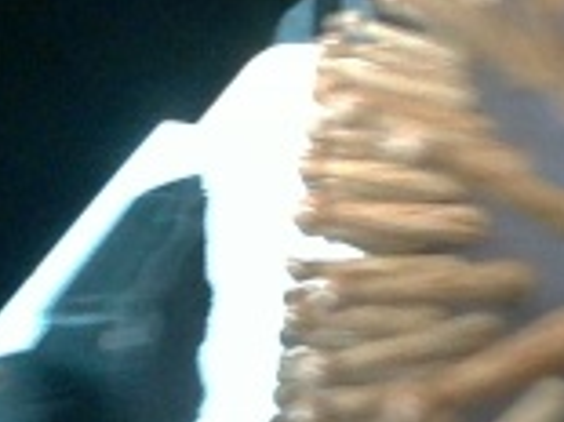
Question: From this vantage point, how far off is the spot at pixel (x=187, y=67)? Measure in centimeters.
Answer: 131.6 centimeters.

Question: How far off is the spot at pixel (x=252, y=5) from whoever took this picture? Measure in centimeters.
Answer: About 137.0 centimeters from the camera.

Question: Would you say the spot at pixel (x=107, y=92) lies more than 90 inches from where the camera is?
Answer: no

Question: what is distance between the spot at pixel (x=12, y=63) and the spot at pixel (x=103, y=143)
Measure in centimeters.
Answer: Straight line: 18.3 centimeters.

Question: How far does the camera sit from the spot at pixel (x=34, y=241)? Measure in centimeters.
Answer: About 121.3 centimeters.

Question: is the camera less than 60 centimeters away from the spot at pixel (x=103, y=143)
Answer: no

